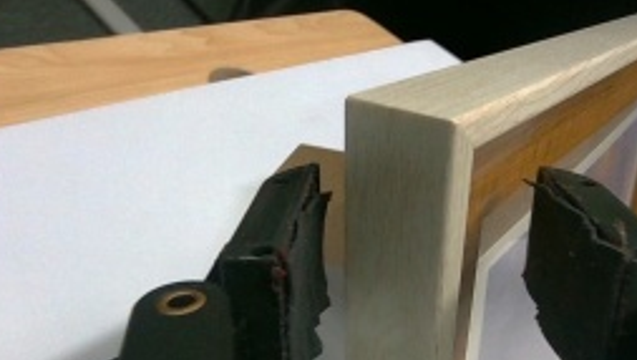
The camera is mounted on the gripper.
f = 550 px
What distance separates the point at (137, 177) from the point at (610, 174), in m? 0.239 m.
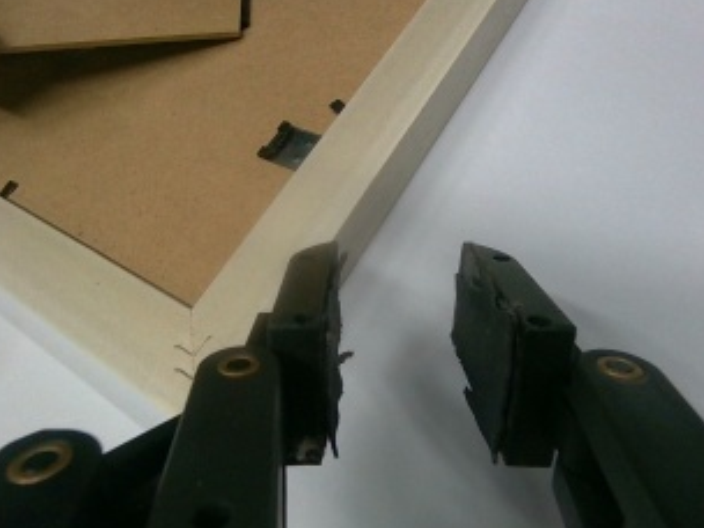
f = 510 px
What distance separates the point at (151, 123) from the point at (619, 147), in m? 0.149 m.
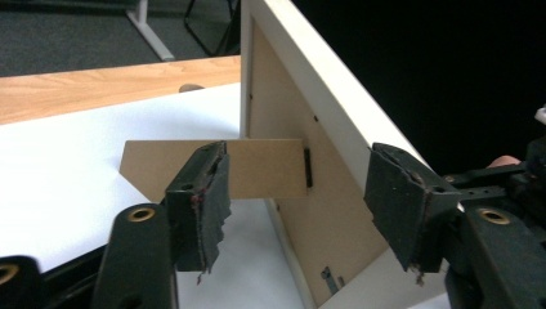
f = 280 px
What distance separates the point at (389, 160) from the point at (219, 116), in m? 0.331 m.
